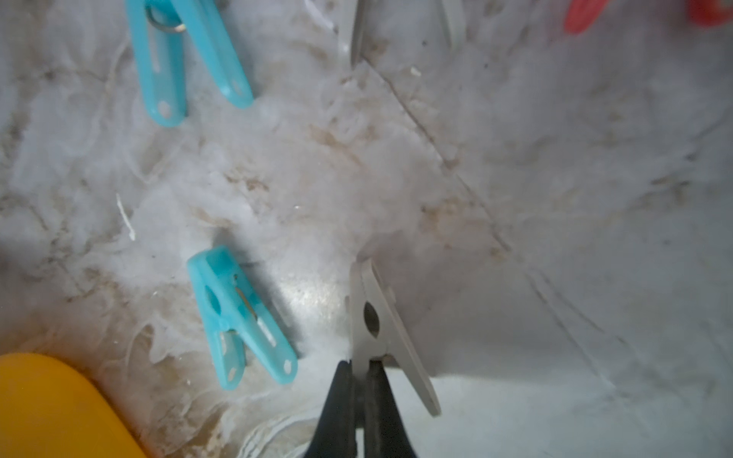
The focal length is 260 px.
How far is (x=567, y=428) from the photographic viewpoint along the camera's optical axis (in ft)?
0.31

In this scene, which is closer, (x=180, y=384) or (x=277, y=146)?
(x=277, y=146)

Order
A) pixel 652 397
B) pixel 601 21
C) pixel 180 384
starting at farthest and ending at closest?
pixel 180 384
pixel 652 397
pixel 601 21

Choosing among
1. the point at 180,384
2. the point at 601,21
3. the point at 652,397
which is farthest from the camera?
the point at 180,384

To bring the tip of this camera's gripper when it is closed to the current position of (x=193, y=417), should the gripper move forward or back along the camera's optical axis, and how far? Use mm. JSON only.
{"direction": "forward", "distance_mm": 36}

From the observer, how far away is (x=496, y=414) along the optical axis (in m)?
0.10

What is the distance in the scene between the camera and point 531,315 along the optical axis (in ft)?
0.28

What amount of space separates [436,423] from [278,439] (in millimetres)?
76

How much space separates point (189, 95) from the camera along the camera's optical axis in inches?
3.33

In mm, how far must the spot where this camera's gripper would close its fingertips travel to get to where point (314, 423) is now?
45

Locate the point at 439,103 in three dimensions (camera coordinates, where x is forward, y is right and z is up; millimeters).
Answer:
(72, 22, 33)

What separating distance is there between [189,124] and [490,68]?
95mm

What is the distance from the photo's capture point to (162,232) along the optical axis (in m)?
0.10

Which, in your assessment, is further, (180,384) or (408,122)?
(180,384)

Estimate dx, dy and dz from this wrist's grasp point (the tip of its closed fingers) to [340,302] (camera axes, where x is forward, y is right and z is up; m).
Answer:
(0.001, -0.008, 0.025)

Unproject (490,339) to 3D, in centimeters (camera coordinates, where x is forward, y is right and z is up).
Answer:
(9.0, 4.5, -3.6)

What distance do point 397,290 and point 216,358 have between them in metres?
0.07

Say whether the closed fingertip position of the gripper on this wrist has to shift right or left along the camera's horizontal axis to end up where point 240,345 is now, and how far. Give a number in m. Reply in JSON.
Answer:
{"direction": "left", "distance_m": 0.051}

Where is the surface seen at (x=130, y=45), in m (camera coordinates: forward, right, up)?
(0.084, -0.075, 0.055)

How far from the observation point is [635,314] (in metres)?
0.08

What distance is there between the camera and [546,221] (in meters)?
0.08

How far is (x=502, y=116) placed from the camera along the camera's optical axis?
7.1 cm

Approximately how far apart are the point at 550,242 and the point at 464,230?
2.5 centimetres

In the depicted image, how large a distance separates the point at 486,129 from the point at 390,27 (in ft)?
0.12

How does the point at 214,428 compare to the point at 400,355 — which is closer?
the point at 400,355

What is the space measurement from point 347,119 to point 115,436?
0.613ft

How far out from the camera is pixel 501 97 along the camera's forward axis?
7.0cm
